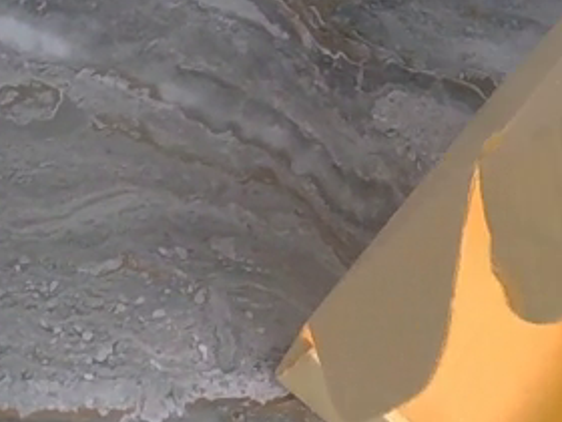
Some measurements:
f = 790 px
[request] Please identify which of the box seen at (534, 398) and the spot at pixel (322, 11) is nearest the camera.
[reply] the box seen at (534, 398)
[request] Find which of the spot at pixel (241, 248) and the spot at pixel (422, 29) lies farther from the camera.
[reply] the spot at pixel (422, 29)
[request] Distance from the spot at pixel (241, 248) to the box seen at (534, 398)? No need to be exact.
[reply] roughly 127 mm
